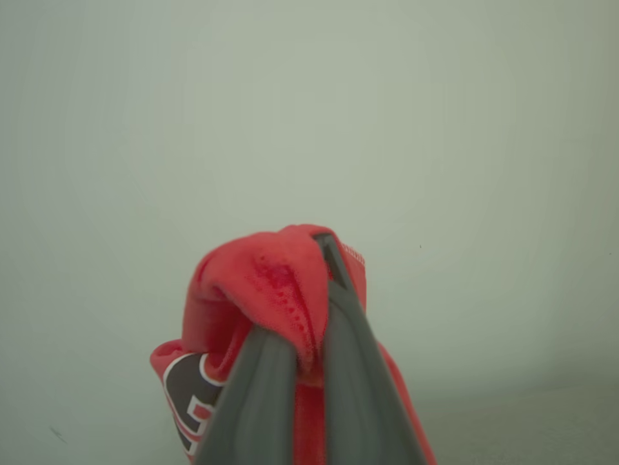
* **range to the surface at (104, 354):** 69.7cm
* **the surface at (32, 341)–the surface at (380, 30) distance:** 99.0cm
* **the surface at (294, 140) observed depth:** 65.4cm
